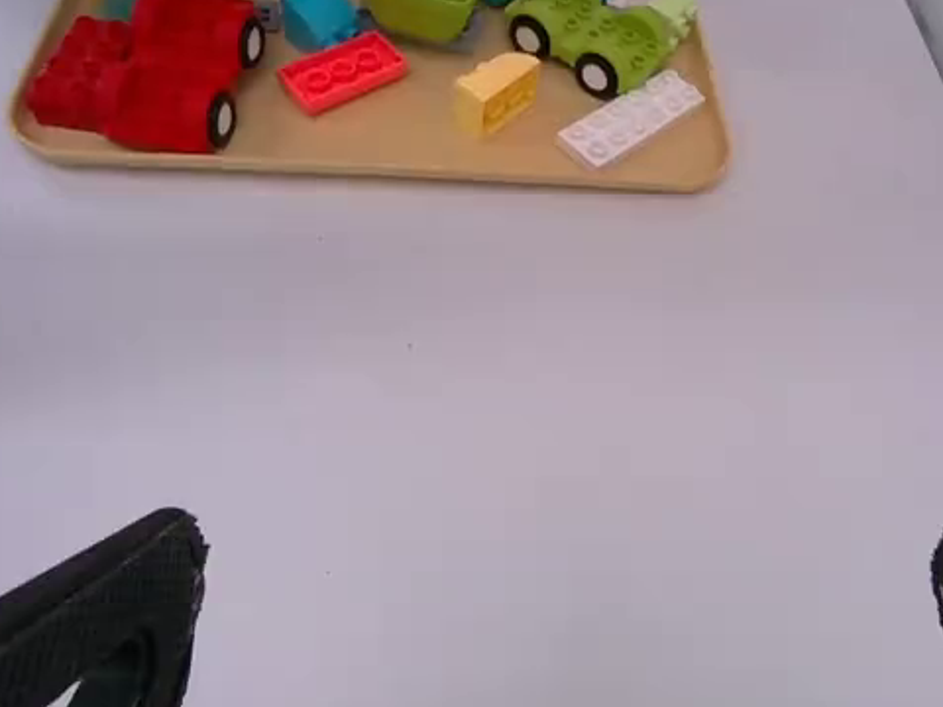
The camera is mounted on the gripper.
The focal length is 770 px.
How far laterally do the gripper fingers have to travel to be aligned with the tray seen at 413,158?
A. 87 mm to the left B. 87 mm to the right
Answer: A
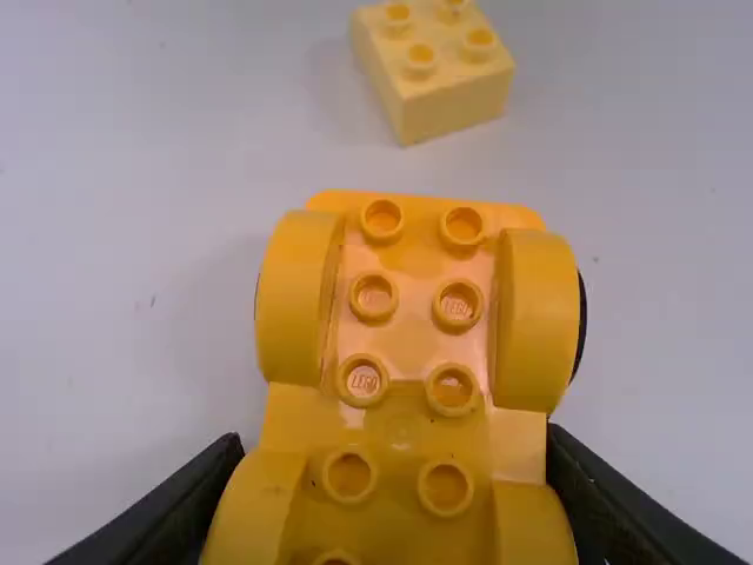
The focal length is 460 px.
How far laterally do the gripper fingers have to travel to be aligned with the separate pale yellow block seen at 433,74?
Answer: 11 mm to the right.
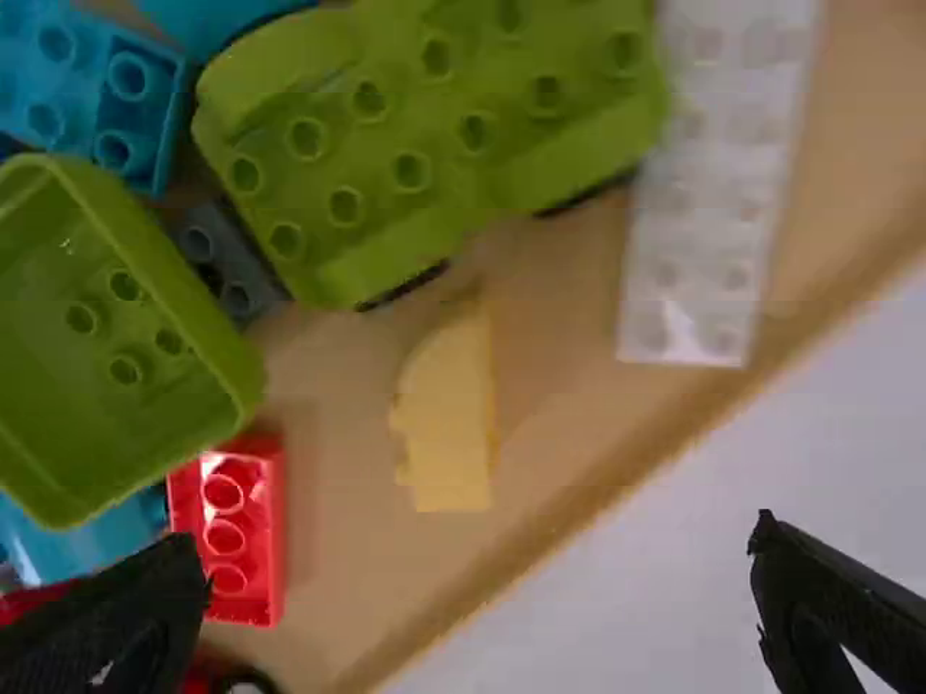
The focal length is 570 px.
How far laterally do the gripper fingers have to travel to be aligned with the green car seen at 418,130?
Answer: 13 mm to the left.
